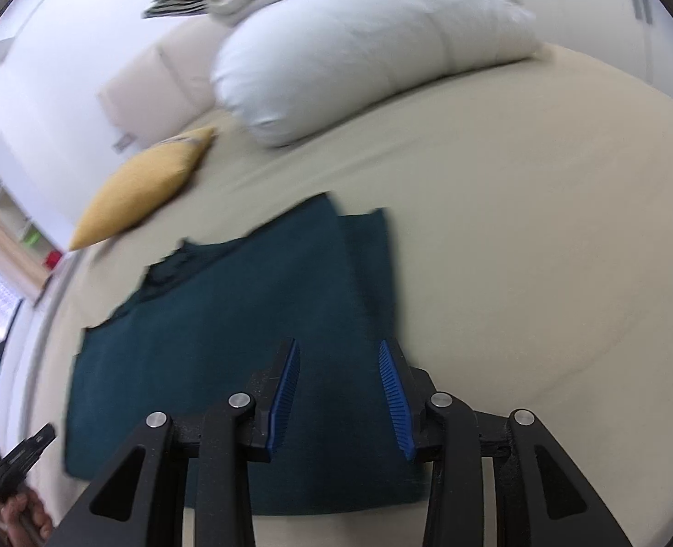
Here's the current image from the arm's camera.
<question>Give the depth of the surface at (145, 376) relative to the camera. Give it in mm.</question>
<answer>236mm.</answer>
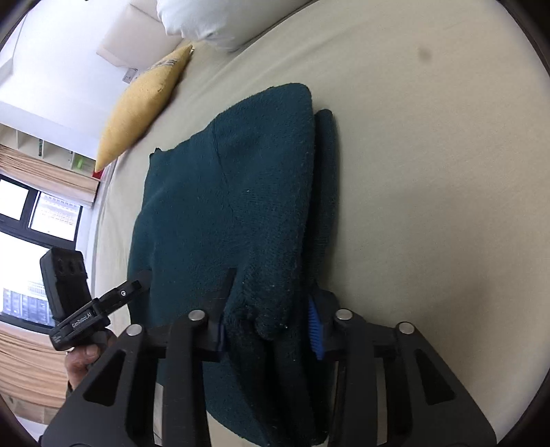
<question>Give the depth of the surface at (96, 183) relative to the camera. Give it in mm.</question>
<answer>1999mm.</answer>
